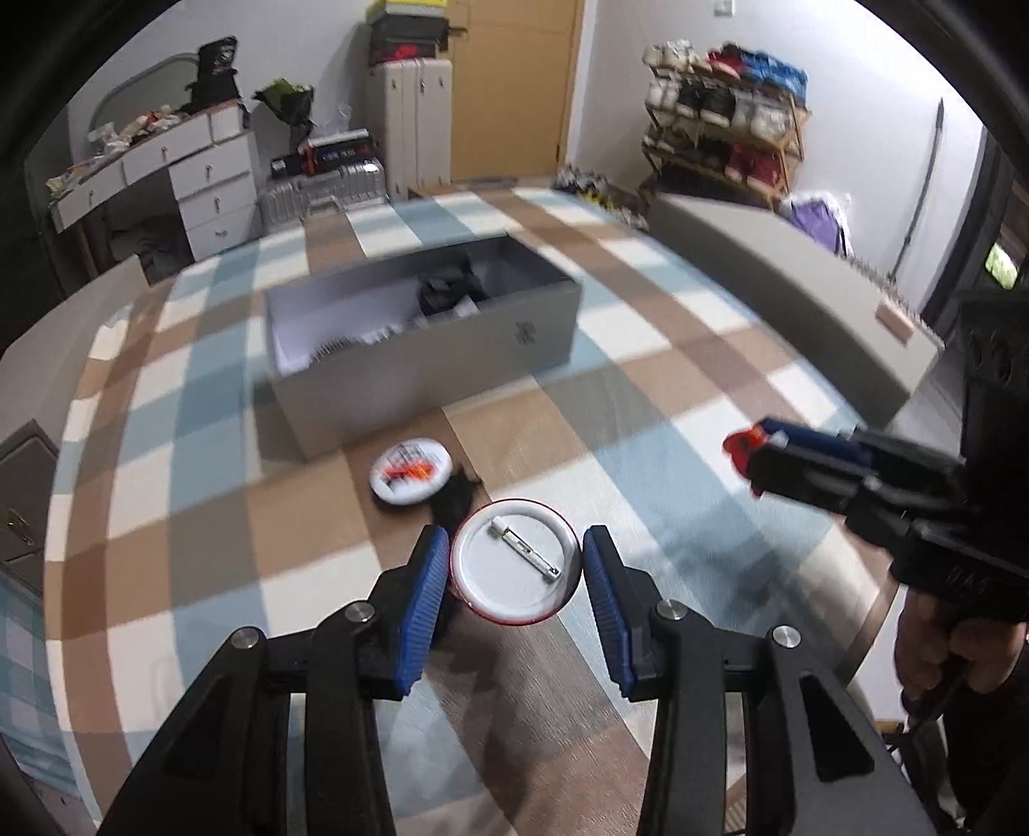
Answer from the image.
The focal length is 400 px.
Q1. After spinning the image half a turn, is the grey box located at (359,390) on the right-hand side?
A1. yes

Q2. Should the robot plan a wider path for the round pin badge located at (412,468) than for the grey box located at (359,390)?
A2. no

